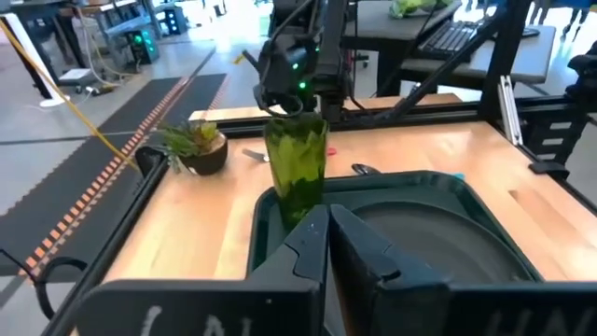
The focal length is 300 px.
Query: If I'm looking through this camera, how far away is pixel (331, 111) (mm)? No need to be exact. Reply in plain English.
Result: Relative to the camera, pixel (331, 111) sits at a depth of 708 millimetres.
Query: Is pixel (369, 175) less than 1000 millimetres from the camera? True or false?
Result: true
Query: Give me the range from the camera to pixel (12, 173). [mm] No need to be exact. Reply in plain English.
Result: Seen from the camera, pixel (12, 173) lies at a depth of 2259 millimetres.
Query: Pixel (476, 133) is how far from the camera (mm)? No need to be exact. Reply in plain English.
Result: In this image, the depth of pixel (476, 133) is roughly 666 millimetres.
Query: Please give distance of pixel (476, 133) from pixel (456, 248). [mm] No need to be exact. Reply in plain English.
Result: Pixel (476, 133) and pixel (456, 248) are 370 millimetres apart.
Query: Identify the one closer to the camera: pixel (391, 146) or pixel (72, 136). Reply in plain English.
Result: Comparing pixel (391, 146) and pixel (72, 136), the smaller distance from the camera belongs to pixel (391, 146).
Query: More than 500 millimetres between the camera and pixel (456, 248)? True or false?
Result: false
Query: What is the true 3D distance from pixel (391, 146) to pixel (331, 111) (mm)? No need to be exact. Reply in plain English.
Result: Pixel (391, 146) and pixel (331, 111) sit about 160 millimetres from each other.
